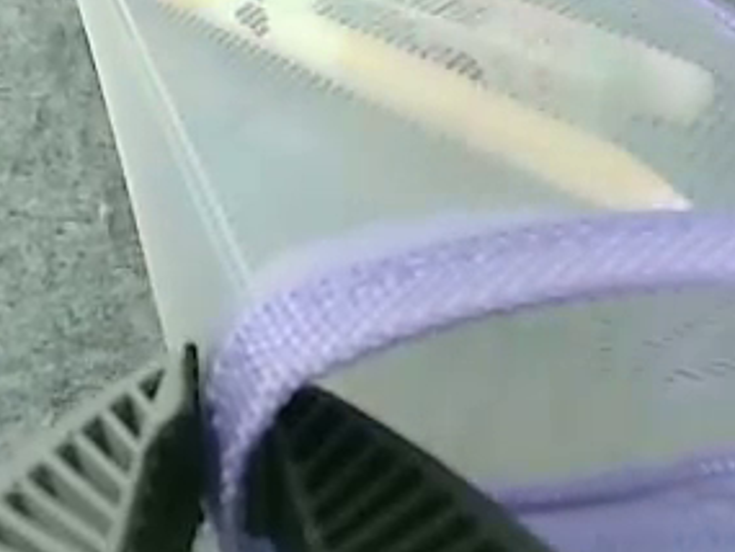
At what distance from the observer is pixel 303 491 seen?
114 millimetres

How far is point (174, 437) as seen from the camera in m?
0.120

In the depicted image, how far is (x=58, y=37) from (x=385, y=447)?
7.42 inches

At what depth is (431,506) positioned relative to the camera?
0.111 meters

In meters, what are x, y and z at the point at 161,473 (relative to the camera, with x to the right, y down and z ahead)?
(-0.020, 0.019, 0.114)

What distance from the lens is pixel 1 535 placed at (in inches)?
4.05

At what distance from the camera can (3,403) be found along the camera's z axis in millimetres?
268

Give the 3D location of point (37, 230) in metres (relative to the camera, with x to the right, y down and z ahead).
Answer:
(-0.078, -0.011, 0.272)

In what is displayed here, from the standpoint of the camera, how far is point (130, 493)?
0.107 m

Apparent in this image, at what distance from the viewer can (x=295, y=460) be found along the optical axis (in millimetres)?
119

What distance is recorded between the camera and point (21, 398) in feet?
0.883

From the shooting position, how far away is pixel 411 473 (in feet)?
0.381

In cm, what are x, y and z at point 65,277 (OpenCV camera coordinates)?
(-7.2, 0.0, 27.3)
